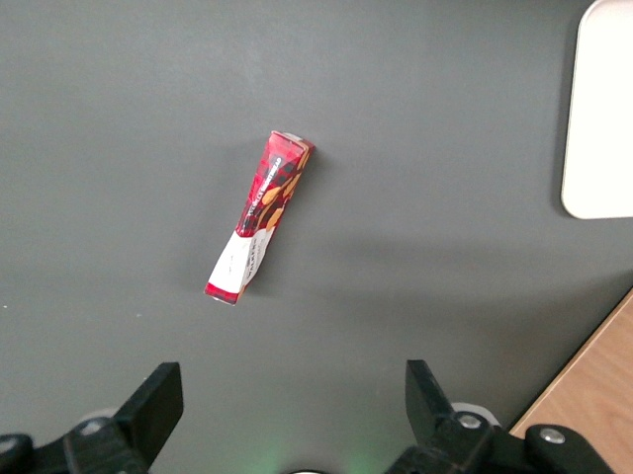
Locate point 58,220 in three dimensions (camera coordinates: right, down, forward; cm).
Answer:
(-37.8, -3.1, 55.2)

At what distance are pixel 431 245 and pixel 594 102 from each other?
0.870 ft

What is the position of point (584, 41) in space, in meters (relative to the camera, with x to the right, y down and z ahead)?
(0.318, -0.241, 0.459)

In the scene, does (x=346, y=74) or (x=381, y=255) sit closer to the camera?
(x=346, y=74)

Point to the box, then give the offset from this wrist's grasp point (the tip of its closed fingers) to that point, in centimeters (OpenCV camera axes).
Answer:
(259,220), offset (-5.7, -7.7, 28.2)

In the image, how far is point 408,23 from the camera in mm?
466

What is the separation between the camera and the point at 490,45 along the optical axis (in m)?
0.469

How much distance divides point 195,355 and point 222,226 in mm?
215

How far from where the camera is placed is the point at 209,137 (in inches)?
20.17

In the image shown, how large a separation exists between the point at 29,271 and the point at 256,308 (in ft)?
1.144

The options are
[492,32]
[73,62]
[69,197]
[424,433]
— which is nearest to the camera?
[424,433]

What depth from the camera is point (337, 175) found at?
517mm

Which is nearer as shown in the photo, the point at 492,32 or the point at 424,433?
the point at 424,433

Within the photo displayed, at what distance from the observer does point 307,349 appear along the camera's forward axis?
1.924 feet

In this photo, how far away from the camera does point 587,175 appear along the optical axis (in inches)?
19.56

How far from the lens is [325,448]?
24.92 inches

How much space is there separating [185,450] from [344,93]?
2.048 ft

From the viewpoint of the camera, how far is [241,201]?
0.533 meters
